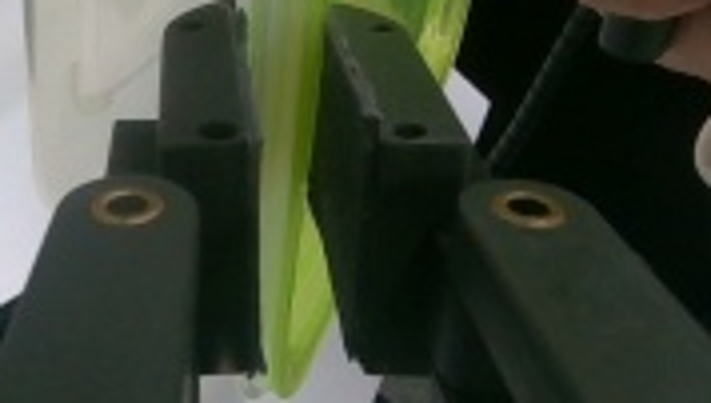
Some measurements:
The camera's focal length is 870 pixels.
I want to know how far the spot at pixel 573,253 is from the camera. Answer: 7.6 cm.
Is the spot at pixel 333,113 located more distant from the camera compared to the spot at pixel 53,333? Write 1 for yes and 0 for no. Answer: 1
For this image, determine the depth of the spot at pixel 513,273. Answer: 7.3 cm.
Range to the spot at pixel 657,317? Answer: 7.0 cm.
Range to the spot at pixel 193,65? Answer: 9.7 cm.
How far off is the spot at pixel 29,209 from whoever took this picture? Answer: 31.9 cm.
